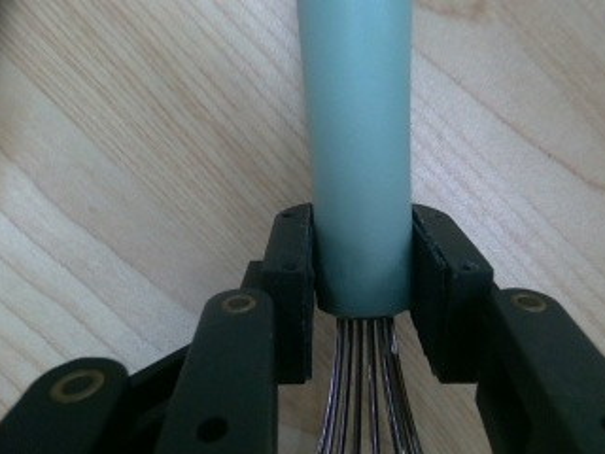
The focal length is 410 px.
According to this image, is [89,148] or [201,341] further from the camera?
[89,148]

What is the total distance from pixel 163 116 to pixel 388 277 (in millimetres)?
70

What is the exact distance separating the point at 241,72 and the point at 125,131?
33 mm

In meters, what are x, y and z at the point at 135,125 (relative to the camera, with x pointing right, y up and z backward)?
(-0.043, 0.026, -0.109)

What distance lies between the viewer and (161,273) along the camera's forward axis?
0.114 metres

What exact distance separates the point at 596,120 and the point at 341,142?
2.92 inches

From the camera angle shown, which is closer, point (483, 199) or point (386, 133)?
point (386, 133)

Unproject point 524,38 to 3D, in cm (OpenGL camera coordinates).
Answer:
(5.6, 4.8, -9.9)

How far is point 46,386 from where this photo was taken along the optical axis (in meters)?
0.059

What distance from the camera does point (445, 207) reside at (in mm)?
107

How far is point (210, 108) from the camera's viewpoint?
107 millimetres

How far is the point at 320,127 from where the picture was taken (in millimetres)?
80

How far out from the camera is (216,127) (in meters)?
0.108

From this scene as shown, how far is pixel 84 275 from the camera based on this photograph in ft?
0.379

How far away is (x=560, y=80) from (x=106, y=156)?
0.119 m

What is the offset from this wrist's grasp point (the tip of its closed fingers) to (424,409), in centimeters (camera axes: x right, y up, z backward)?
(1.7, -4.6, -0.4)

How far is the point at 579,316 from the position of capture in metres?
0.109

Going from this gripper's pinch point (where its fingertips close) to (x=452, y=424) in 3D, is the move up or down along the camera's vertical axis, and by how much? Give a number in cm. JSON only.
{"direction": "down", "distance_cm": 5.1}

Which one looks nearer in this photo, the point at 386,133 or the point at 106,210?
the point at 386,133

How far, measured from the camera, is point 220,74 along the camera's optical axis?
0.346ft

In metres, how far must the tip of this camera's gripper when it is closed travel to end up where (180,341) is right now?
0.058

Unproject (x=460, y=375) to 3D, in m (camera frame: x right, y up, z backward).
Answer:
(0.030, -0.028, -0.076)

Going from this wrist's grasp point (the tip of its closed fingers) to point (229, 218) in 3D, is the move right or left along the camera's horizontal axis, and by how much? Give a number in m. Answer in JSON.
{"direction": "left", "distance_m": 0.037}

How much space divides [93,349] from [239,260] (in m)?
0.048

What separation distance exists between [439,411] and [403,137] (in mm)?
82
